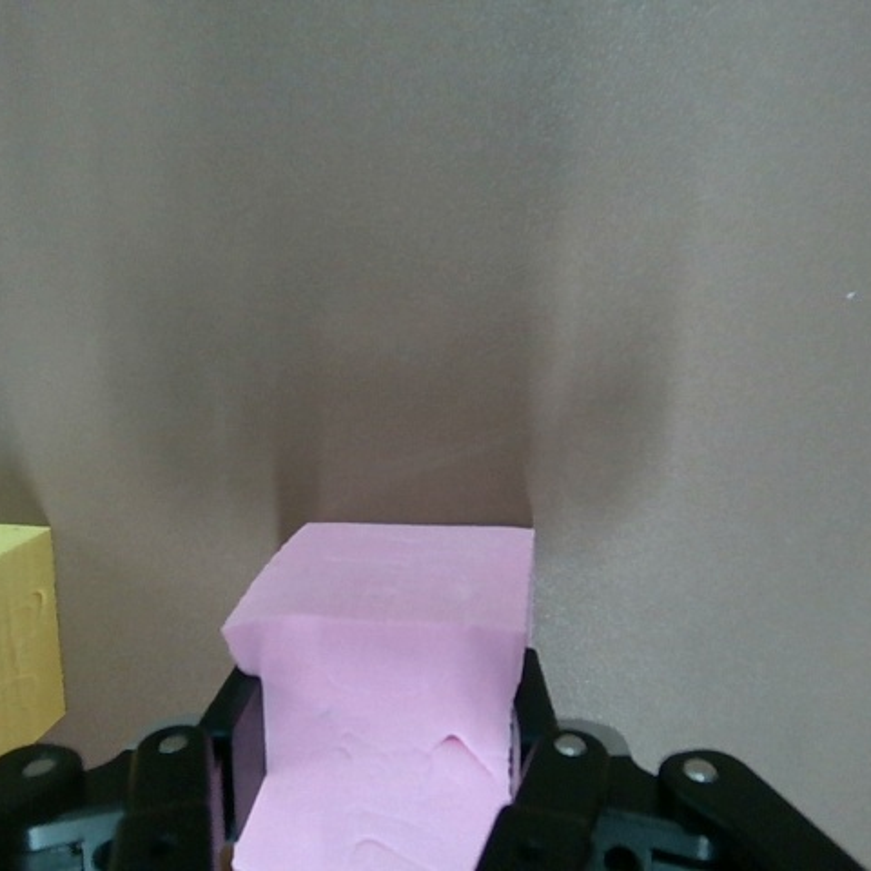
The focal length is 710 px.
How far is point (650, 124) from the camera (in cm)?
16.2
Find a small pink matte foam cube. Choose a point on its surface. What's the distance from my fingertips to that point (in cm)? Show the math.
Where the fingertips would meet: pixel (389, 709), depth ~ 16.4 cm
Small pink matte foam cube: pixel (381, 636), depth ~ 13.1 cm
Ahead = object depth - fingertip depth = 13.1 - 16.4 = -3.3 cm
Right of the fingertips ~ 0.1 cm
Down from the fingertips ~ -2.6 cm
Straight-line distance = sqrt(ahead**2 + right**2 + down**2) = sqrt((-3.3)**2 + 0.1**2 + (-2.6)**2) = 4.2 cm
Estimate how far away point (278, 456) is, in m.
0.188
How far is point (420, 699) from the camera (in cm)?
13.3
